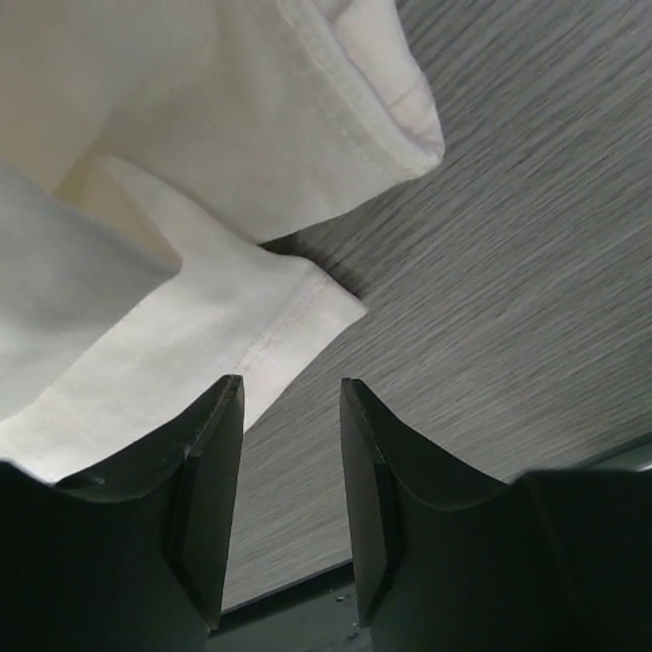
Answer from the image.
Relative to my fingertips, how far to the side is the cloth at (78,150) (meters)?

left by 0.055 m

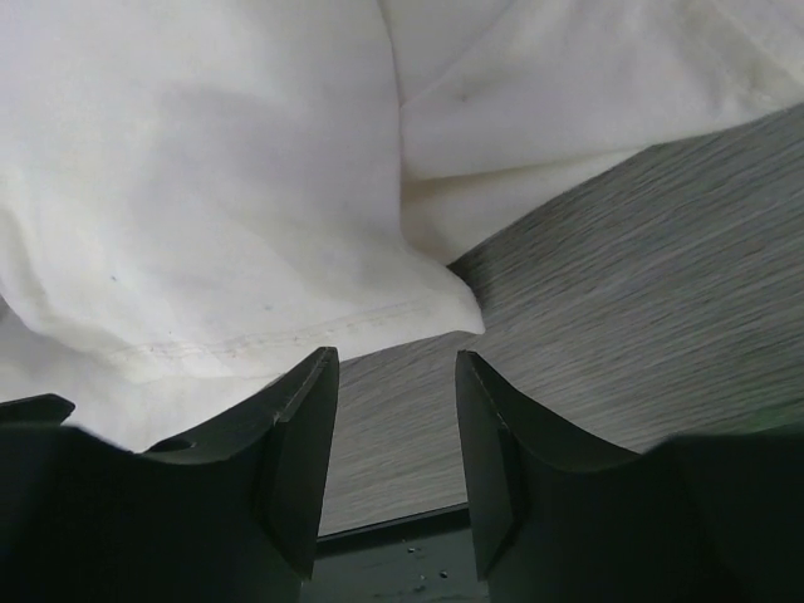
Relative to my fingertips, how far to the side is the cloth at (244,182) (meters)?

left by 0.047 m

